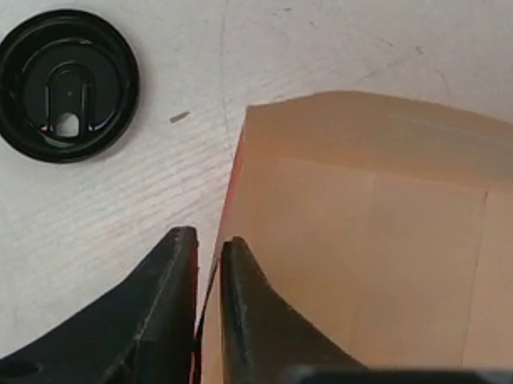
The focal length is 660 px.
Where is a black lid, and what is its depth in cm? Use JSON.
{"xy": [62, 72], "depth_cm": 39.2}
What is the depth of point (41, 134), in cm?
38.7
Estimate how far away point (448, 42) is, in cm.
38.6
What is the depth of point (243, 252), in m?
0.127
